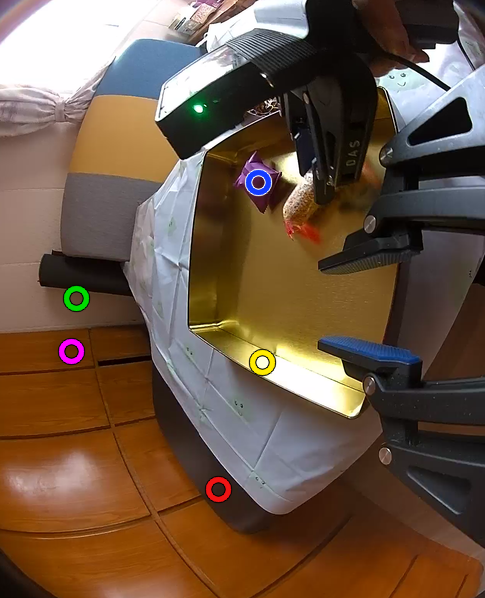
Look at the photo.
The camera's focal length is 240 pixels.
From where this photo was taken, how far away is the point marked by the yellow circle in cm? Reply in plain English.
The depth is 26 cm.

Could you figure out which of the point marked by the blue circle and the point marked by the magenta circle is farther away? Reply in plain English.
It would be the point marked by the magenta circle.

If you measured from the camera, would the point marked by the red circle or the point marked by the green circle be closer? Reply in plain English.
the point marked by the red circle

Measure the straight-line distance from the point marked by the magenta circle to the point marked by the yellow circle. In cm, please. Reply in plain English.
121 cm

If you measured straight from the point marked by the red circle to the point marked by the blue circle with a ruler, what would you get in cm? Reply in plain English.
Close to 62 cm.

